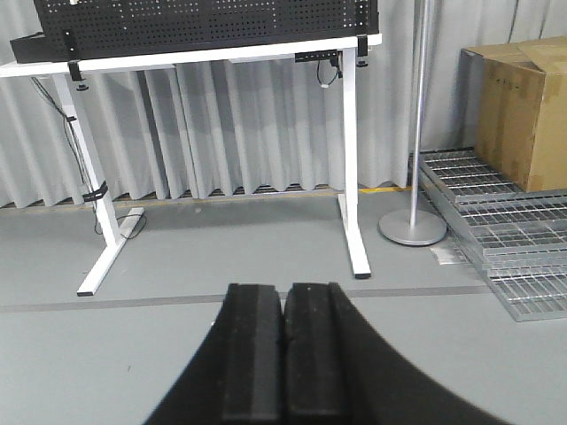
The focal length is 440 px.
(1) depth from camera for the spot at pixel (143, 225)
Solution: 2.14 m
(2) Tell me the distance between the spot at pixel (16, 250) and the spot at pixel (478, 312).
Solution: 1.95 m
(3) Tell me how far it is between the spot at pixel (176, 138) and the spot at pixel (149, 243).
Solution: 0.55 m
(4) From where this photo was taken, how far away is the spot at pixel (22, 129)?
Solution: 2.18 m
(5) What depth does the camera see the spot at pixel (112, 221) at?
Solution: 1.91 m
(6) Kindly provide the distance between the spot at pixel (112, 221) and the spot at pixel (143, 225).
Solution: 0.24 m
